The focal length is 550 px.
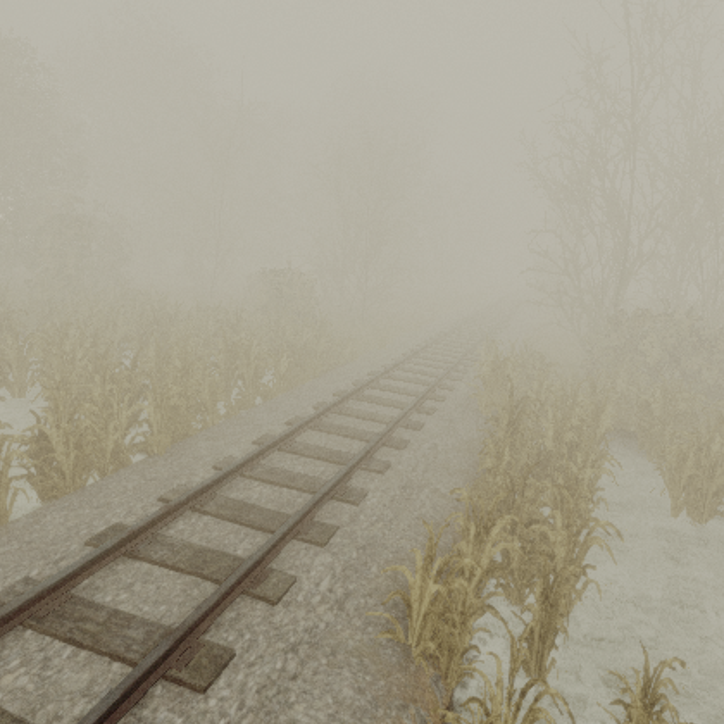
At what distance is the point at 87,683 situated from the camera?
5.03 meters

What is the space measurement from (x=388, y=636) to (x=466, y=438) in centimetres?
646

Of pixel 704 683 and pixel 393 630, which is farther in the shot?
pixel 704 683

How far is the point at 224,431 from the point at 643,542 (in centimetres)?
796

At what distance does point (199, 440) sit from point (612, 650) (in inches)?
292

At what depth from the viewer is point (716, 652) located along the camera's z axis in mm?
7280

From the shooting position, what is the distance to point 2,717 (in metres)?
4.60

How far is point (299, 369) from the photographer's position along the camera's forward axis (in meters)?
16.5

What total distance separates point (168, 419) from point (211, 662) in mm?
6125

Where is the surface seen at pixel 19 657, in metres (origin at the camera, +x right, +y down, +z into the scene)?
(-2.93, 2.51, 5.24)

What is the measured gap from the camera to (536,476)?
10525 mm

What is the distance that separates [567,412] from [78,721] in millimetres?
9350

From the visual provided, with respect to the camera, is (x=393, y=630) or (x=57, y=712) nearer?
(x=57, y=712)

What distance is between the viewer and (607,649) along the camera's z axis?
723 cm

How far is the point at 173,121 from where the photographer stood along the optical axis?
35.0 meters

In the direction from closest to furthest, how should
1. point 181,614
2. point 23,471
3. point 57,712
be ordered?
1. point 57,712
2. point 181,614
3. point 23,471

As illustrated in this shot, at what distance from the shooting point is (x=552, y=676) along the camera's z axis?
6763 mm

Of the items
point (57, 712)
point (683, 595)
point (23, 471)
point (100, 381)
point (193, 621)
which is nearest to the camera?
point (57, 712)

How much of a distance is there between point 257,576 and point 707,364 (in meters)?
16.5

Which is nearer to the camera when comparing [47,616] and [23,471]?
[47,616]

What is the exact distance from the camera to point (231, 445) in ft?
33.5
